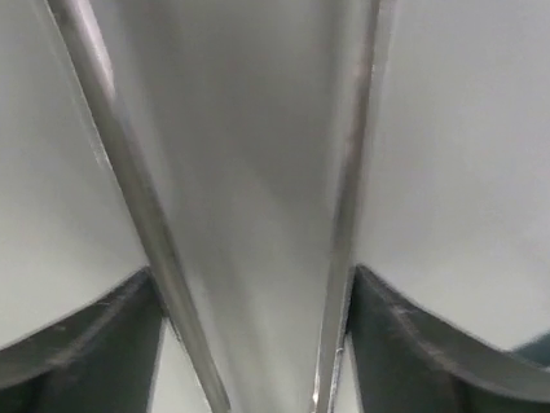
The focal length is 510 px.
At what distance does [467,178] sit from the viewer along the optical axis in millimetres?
144

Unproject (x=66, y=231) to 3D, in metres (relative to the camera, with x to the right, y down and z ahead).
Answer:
(-0.060, 0.007, 0.145)

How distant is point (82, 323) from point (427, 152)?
98mm

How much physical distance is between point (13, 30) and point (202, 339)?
104mm

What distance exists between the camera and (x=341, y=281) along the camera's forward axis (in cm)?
15.6

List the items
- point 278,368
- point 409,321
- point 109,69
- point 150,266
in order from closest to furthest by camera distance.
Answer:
point 409,321
point 109,69
point 150,266
point 278,368

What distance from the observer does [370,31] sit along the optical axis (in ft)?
0.409

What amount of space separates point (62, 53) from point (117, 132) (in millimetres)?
23

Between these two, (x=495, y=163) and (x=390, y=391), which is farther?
(x=495, y=163)

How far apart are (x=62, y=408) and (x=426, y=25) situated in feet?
0.371

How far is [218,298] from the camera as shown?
157mm

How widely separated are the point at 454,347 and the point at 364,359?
4.1 centimetres

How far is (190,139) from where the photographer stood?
0.135 m

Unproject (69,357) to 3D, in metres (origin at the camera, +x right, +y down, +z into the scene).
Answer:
(-0.033, 0.024, 0.079)

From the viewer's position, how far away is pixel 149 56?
0.124m

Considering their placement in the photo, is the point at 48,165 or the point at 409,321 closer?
the point at 409,321

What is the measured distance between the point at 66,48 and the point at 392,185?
3.66 inches

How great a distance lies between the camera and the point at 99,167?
137 mm

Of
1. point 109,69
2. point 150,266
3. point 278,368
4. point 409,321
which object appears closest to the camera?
point 409,321

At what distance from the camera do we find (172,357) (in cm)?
16.8

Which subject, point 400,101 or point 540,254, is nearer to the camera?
point 400,101

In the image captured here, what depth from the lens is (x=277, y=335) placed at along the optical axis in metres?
0.165

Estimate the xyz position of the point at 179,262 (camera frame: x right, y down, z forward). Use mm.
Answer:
(-28, 17, 151)
